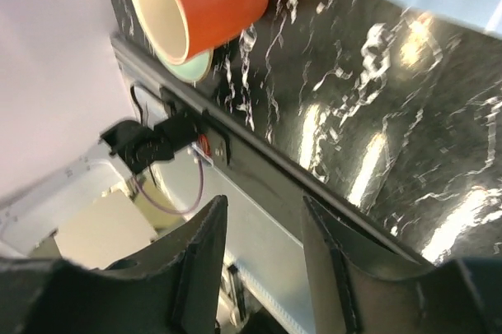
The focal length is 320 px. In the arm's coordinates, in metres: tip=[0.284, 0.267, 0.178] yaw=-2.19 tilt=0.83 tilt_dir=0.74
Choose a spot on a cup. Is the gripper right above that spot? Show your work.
Cup: pixel (196, 2)
Spot straight below the gripper: (430, 79)
Gap right in the picture ≈ -0.157 m
Gap up in the picture ≈ 0.041 m
Picture right, in the arm's axes = (cos(yaw), sin(yaw)) = (cos(-2.19), sin(-2.19)) = (-0.580, -0.814)
Picture up, in the arm's axes = (-sin(yaw), cos(yaw)) = (0.814, -0.580)
Move = gap right × picture right + gap up × picture up = -0.157 × (-0.580, -0.814) + 0.041 × (0.814, -0.580) = (0.124, 0.104) m
Target = tip + move = (0.284, 0.267) + (0.124, 0.104) = (0.408, 0.371) m
Length of the move = √(0.124² + 0.104²) = 0.162 m
Lined up (within 0.02 m)? 0.162 ≥ 0.02, so no
